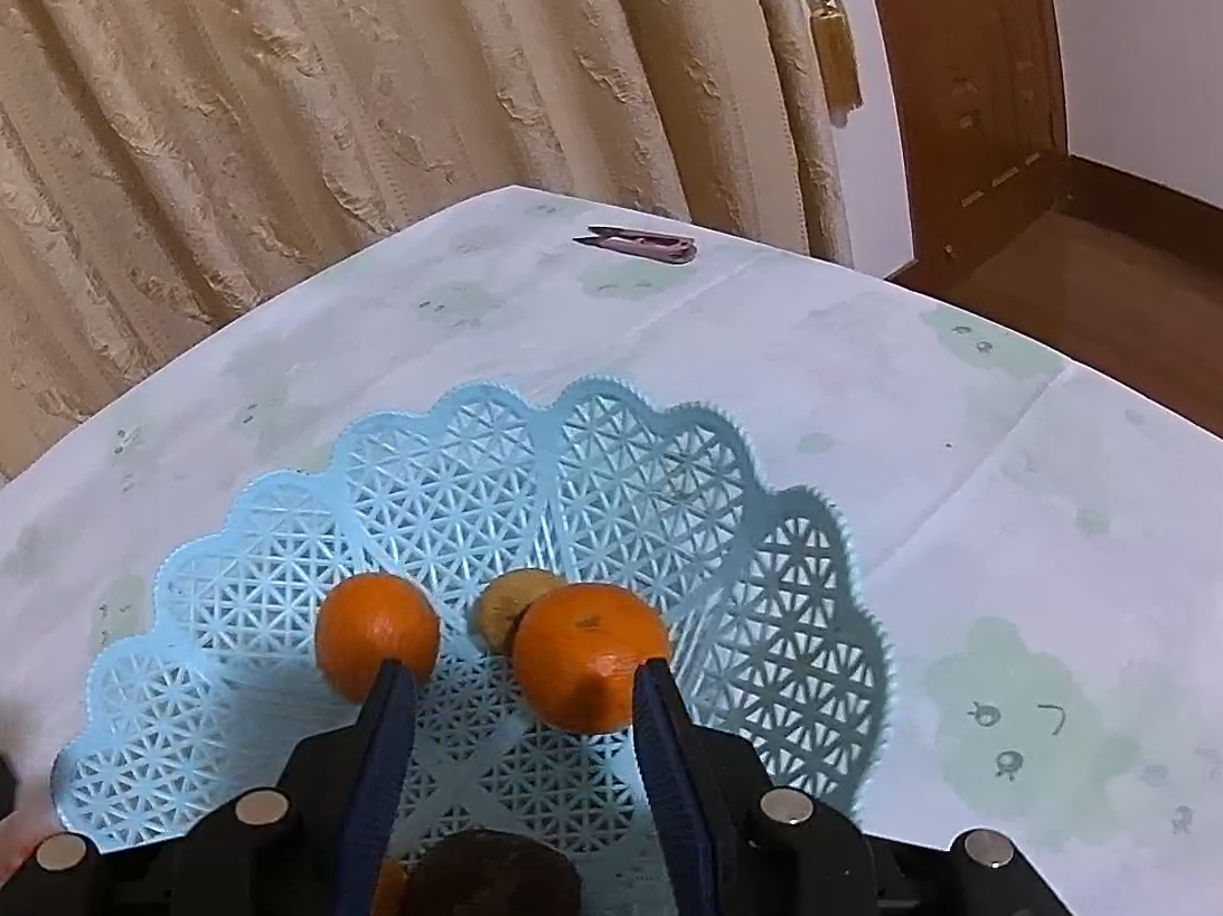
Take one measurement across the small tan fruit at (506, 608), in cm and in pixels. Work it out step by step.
True size ≈ 2.7 cm
Edge pixels: (480, 642), (537, 568)
Apparent size = √((537 - 480)² + (642 - 568)²) = 93 px
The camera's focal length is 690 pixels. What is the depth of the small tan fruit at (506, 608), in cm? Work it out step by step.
Distance = focal length × true size / apparent size = 690 × 2.7 / 93 = 20.0 cm
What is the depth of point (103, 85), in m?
0.458
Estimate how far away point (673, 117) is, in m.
0.789
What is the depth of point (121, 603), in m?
0.316
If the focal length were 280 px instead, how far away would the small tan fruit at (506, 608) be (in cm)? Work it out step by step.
Distance = focal length × true size / apparent size = 280 × 2.7 / 93 = 8.1 cm
